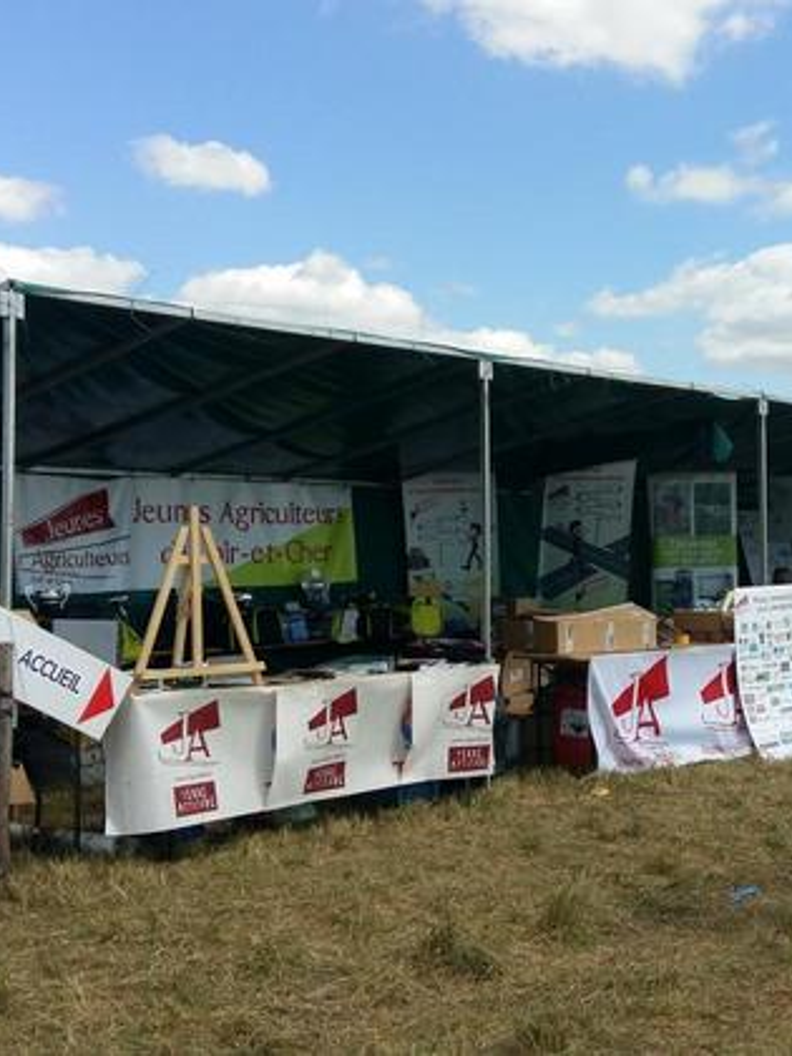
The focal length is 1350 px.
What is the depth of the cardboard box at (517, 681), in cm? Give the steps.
Edge pixels: (516, 655), (518, 716)
Real span ≈ 39.4 cm
Span in the image = √((518 − 516)² + (716 − 655)²) = 61 px
Depth = focal length × real span / span in the image = 1350 × 39.4 / 61 = 872.0 cm
